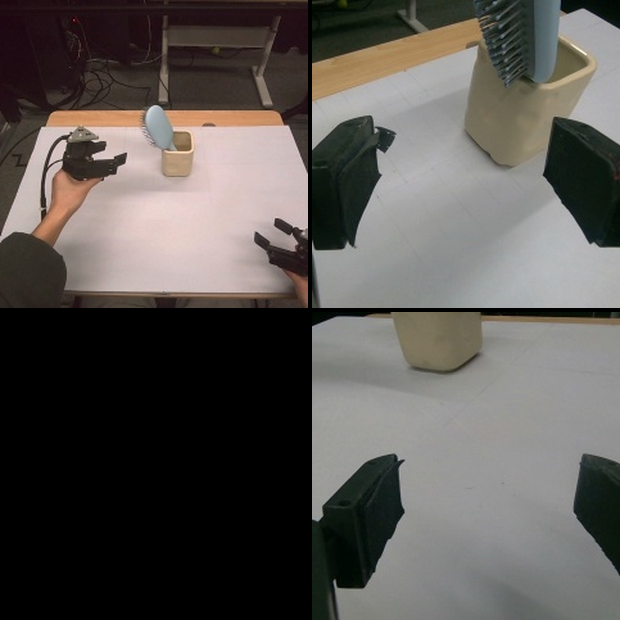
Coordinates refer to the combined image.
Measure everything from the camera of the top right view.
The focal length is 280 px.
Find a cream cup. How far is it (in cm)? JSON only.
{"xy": [523, 112], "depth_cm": 22.3}
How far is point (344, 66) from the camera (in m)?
0.398
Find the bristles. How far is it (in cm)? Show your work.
Position in the image: (503, 39)
Edge pixels: (486, 43), (523, 37)
Size in the image = √((523 - 486)² + (43 - 37)²) = 37 px
Physical size ≈ 2.3 cm
Depth = focal length · physical size / size in the image = 280 · 2.3 / 37 = 17.4 cm
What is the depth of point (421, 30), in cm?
174.8
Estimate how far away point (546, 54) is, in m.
0.163
